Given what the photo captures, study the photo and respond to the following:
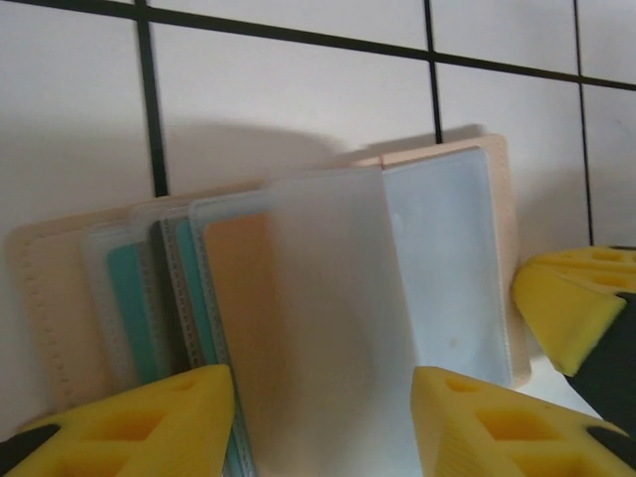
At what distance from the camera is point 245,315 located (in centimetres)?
9.2

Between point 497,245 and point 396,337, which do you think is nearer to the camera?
point 396,337

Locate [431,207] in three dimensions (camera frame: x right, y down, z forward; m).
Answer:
(0.039, -0.011, 0.132)

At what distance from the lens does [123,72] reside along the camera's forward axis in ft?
0.317

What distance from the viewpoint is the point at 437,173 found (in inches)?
5.21

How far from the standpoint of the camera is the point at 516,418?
7.1 cm

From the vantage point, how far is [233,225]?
3.57 inches

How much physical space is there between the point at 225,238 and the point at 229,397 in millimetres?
38

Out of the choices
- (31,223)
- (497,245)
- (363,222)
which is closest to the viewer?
(31,223)

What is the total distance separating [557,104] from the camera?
0.599ft

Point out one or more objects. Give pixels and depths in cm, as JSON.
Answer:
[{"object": "tan-gold card", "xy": [239, 299], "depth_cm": 9.1}, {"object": "teal card", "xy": [130, 309], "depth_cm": 9.1}]

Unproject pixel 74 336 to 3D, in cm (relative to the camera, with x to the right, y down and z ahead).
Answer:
(-5.6, 2.2, 9.0)

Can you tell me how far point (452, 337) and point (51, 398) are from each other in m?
0.120

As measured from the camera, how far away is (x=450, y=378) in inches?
3.25

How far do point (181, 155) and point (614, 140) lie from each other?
222 millimetres

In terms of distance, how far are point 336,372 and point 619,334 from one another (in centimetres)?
9.0

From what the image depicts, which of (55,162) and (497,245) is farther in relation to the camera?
(497,245)

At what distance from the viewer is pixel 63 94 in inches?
3.56
